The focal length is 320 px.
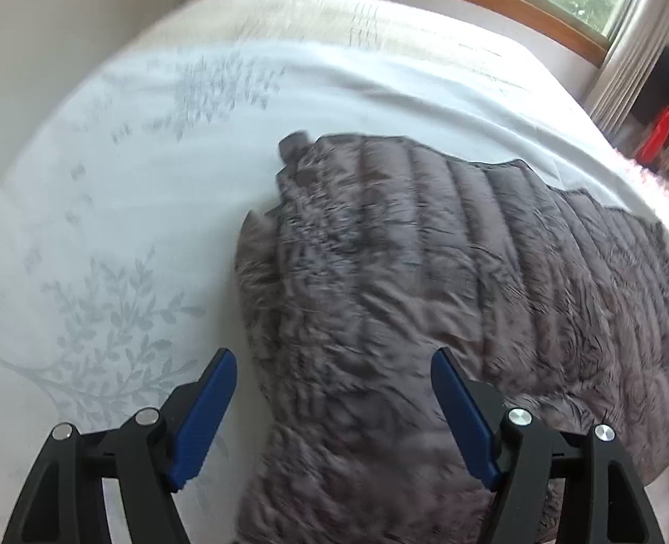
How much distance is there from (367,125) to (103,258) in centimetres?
28.4

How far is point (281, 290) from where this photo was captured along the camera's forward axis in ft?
0.57

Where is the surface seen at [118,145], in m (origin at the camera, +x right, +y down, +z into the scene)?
(-0.234, -0.138, 0.272)

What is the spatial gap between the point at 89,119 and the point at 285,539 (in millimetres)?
478

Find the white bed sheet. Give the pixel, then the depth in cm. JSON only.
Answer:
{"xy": [97, 222], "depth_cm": 22.4}

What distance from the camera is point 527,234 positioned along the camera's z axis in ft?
0.71

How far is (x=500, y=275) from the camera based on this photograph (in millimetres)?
194

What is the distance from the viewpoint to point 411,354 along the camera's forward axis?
15.9 cm

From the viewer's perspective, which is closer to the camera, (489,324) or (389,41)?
(489,324)

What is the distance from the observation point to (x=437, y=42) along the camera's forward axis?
20.69 inches

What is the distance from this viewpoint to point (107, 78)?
1.159 ft

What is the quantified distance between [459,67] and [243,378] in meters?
0.58

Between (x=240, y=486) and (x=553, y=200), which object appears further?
(x=553, y=200)

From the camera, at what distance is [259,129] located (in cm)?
29.6

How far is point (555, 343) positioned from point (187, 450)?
0.695 feet

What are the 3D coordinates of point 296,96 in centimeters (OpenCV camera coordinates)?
(-4.5, -20.4, 33.4)

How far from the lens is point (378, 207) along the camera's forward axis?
0.21 meters

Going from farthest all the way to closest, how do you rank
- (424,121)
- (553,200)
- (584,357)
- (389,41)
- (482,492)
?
1. (389,41)
2. (424,121)
3. (553,200)
4. (584,357)
5. (482,492)

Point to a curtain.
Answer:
(635, 50)
